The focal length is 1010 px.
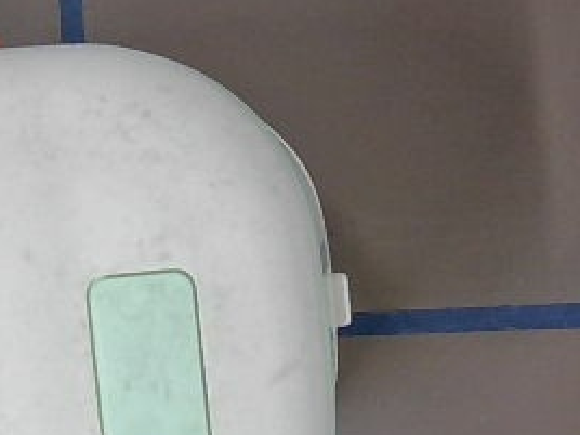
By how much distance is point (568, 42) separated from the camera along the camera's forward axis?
1.346 feet

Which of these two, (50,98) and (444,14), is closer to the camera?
(50,98)

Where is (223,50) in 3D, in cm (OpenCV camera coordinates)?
(-2.8, -7.0, 42.3)

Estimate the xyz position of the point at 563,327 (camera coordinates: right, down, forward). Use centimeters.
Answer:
(11.1, 4.5, 41.4)

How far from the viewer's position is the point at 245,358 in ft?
0.78

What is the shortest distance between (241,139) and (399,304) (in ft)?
0.63

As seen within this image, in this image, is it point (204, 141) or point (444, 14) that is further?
point (444, 14)

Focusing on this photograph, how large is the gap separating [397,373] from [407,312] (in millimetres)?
26

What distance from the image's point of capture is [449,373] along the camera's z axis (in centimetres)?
41.9

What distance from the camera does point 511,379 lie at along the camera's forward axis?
41.7cm

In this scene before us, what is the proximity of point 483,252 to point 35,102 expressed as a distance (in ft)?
0.75

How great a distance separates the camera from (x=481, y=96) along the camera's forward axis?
41.4 centimetres

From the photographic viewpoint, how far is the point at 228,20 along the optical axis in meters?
0.42

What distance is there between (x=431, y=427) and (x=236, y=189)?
21.6cm

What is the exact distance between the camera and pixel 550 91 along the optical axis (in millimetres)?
412

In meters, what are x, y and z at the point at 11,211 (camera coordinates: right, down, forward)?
(-0.066, -0.002, 0.238)

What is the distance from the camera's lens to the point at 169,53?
425 millimetres

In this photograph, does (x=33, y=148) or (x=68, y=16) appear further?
(x=68, y=16)

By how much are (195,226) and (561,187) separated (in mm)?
220

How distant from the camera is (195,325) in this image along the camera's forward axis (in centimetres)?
23.6

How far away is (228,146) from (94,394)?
0.222 feet
